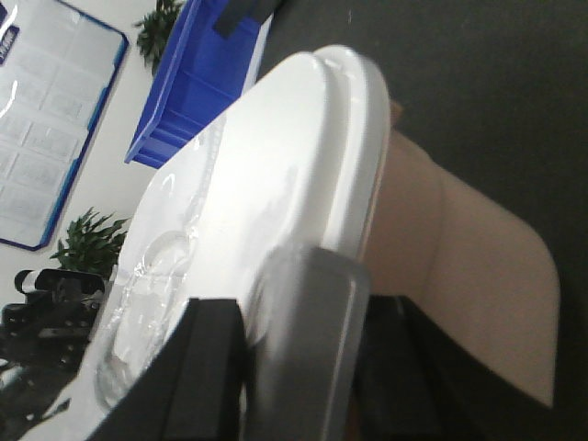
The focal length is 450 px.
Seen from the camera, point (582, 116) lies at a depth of 9.2 in.
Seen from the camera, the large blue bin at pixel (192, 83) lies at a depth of 35.9 in.
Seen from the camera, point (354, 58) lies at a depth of 5.2 in.
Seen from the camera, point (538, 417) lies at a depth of 2.7 in.
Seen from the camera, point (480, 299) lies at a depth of 6.3 in.
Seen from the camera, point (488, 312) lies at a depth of 6.3 in.
